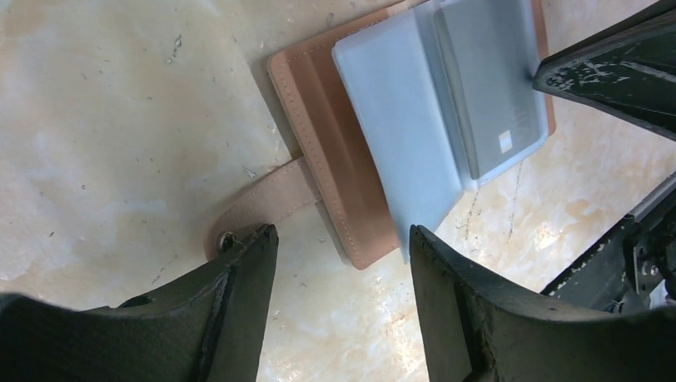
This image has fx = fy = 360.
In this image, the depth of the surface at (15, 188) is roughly 4.5 inches.
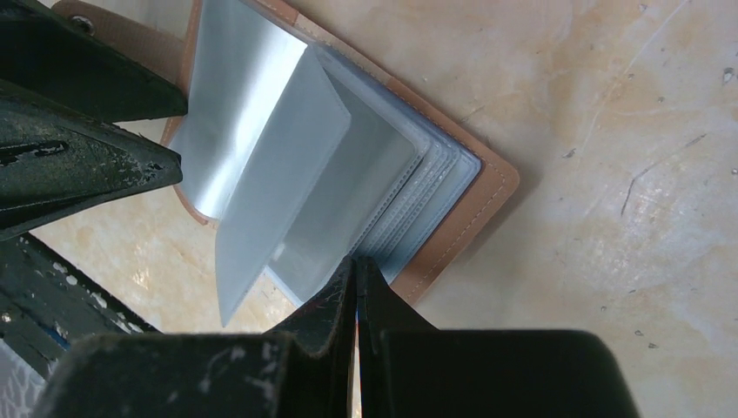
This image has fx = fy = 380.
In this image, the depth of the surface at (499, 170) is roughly 5.0 inches.
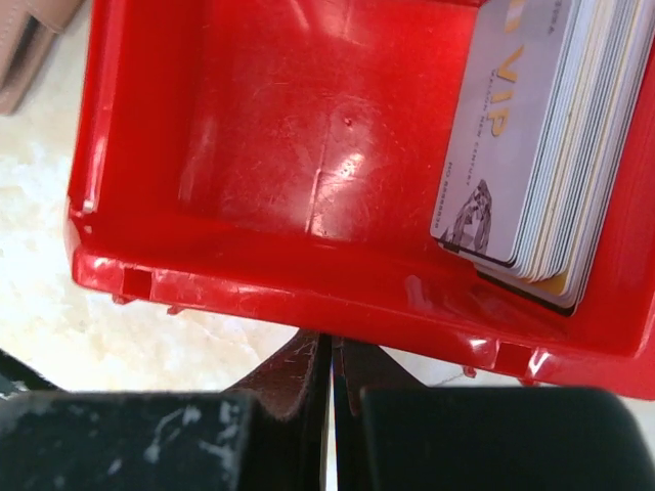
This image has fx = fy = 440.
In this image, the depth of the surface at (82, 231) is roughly 4.4 inches.
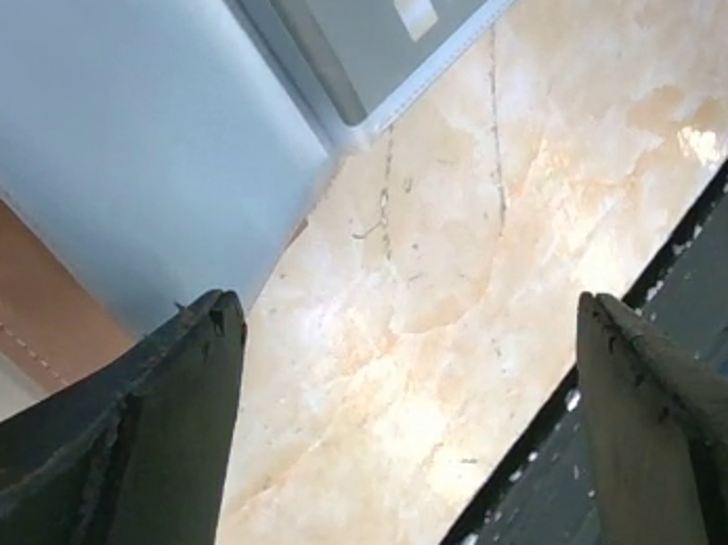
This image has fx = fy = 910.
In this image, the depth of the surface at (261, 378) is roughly 8.0 inches.
